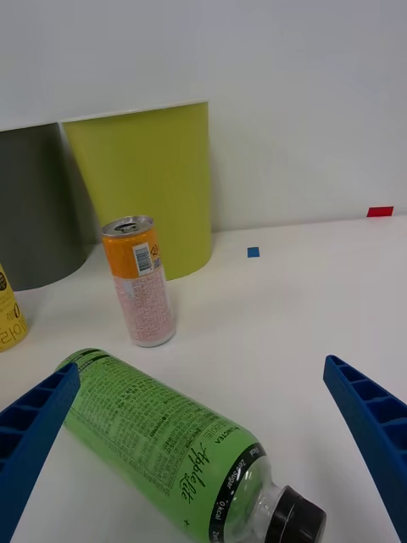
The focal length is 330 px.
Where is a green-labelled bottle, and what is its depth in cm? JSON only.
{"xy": [170, 442], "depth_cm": 19.1}
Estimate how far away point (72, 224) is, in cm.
54.3
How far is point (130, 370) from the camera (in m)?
0.25
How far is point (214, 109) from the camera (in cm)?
53.7
